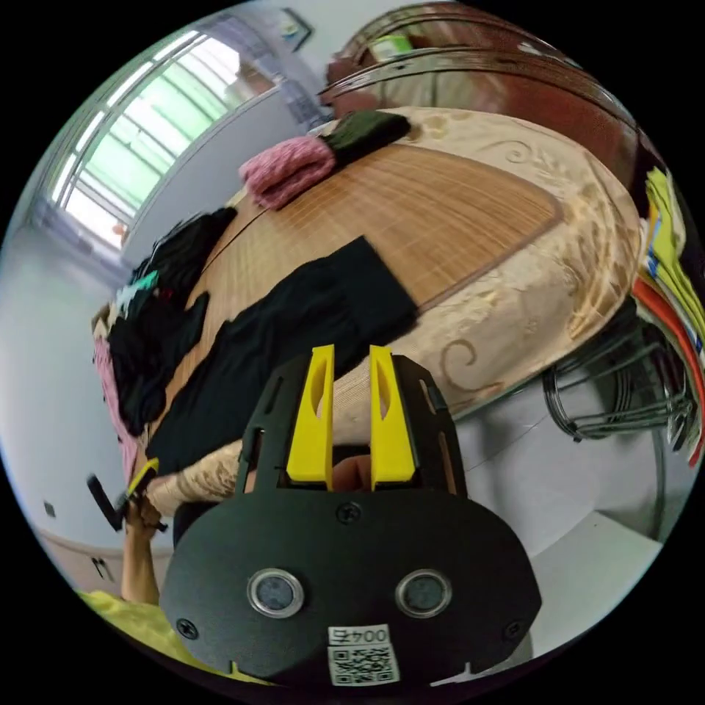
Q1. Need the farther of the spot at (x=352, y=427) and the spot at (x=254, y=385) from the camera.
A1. spot at (x=254, y=385)

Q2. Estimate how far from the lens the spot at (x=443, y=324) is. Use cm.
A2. 26.3

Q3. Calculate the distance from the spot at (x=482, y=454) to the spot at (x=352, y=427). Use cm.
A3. 75.6

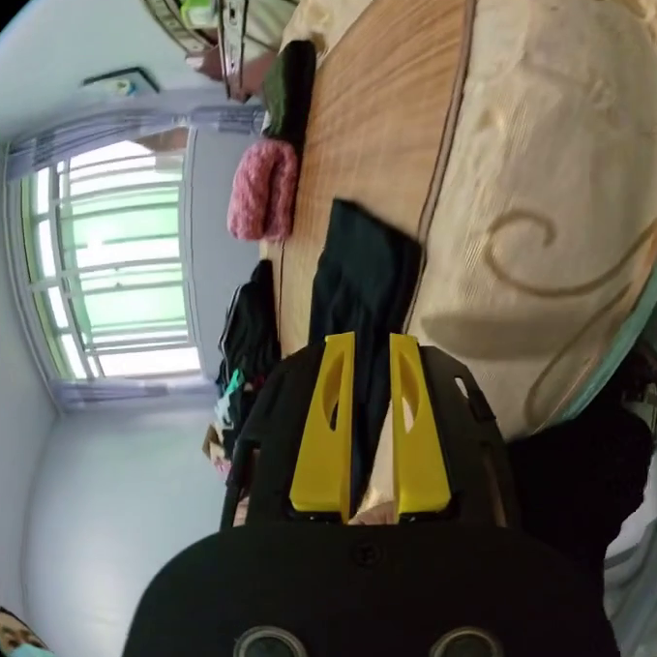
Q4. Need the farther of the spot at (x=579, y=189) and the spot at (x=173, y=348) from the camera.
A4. spot at (x=173, y=348)

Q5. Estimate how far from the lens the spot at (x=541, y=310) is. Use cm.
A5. 16.4

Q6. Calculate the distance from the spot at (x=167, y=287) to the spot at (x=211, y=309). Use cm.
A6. 61.9

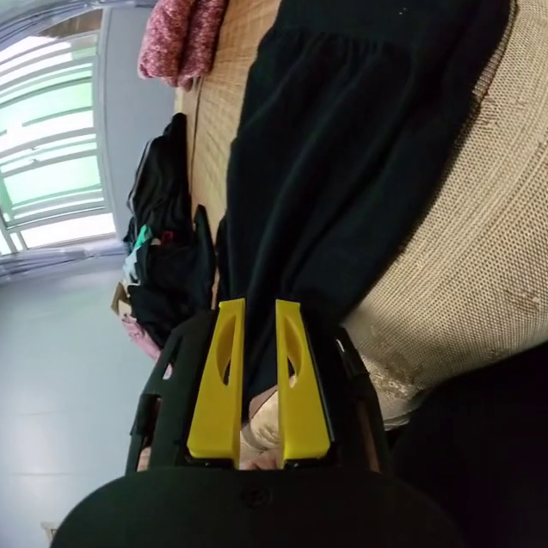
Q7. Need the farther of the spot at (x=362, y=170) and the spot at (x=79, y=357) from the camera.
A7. spot at (x=79, y=357)

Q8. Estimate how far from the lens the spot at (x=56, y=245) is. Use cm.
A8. 258.5

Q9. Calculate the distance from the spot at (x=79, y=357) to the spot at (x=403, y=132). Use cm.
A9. 306.2

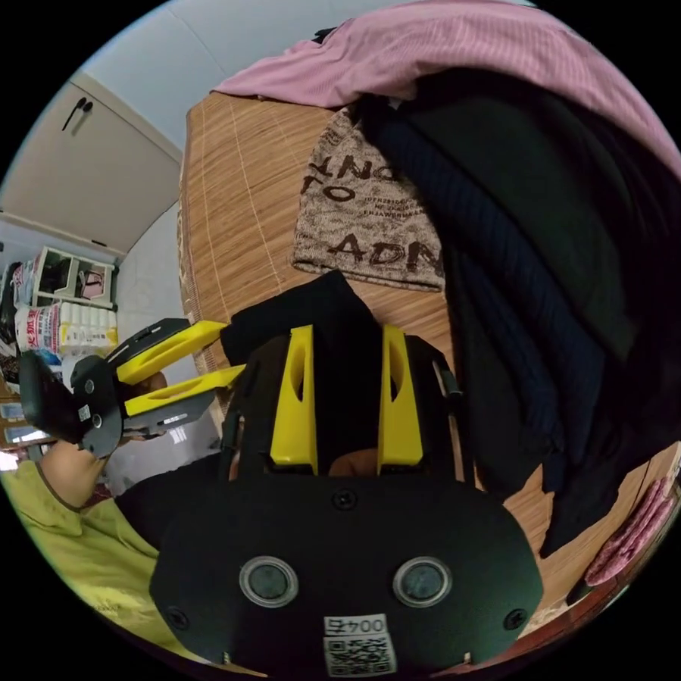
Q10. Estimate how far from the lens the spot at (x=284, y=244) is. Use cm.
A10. 29.9

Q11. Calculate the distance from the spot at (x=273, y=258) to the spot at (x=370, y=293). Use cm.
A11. 15.8

